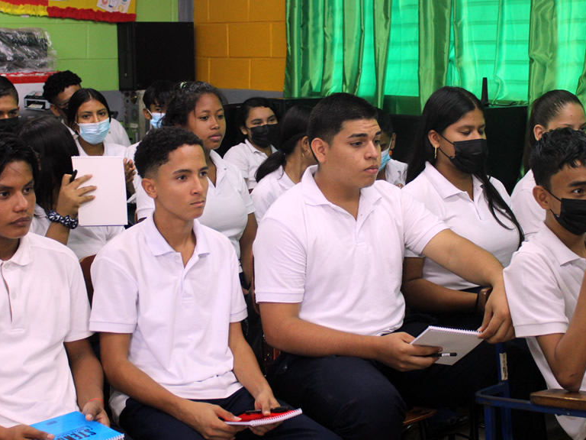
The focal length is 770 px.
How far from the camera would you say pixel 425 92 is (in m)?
4.30

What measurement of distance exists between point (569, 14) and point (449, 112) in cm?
142

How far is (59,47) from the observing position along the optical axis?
5.43m

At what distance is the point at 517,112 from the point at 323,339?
7.21ft

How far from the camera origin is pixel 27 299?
1.81 meters

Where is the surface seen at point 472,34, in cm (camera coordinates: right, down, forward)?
(96, -100, 418)

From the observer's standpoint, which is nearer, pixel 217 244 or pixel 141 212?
pixel 217 244

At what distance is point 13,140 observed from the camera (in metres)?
1.84

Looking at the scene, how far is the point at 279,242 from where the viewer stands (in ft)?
7.14

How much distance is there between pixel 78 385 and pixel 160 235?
441 mm

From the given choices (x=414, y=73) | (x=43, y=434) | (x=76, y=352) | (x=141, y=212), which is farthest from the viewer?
(x=414, y=73)

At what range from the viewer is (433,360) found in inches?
79.9

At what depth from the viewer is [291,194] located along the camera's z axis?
7.56 feet

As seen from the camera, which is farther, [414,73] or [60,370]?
[414,73]

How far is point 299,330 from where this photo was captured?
2.11 m

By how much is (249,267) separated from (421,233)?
91 cm

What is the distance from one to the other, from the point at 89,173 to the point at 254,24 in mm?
3307

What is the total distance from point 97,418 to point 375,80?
326cm

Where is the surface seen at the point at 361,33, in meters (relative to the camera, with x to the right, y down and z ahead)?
(0.41, -1.13, 4.67)

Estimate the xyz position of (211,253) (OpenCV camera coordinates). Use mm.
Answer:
(-223, 91, 2093)

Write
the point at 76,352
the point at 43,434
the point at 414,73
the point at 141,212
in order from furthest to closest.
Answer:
the point at 414,73
the point at 141,212
the point at 76,352
the point at 43,434

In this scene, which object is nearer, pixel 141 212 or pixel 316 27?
pixel 141 212

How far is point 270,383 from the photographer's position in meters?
2.25
